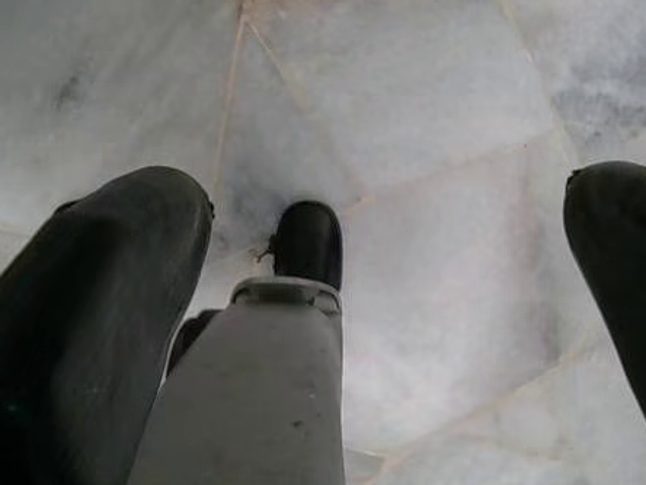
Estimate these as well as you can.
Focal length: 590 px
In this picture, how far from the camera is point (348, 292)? 65.5 cm
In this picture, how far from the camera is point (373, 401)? 66.8 cm
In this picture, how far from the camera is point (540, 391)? 65.9 cm
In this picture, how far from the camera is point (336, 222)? 64.4 cm
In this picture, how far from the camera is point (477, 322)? 65.3 cm
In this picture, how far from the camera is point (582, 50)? 61.4 cm
